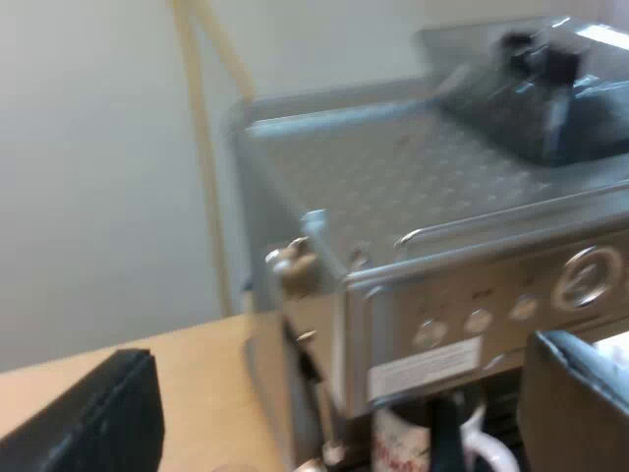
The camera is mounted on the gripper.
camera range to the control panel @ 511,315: 13.3 inches
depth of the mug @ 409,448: 17.0 inches
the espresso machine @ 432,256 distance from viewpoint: 11.7 inches
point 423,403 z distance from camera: 15.3 inches
